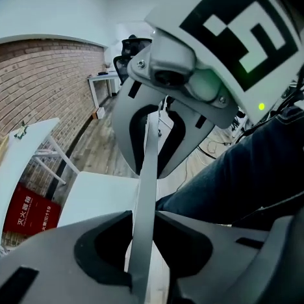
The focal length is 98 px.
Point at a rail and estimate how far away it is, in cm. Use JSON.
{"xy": [145, 184], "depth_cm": 9.8}
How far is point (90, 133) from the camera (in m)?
1.496
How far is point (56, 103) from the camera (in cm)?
84.1
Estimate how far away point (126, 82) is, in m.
0.069
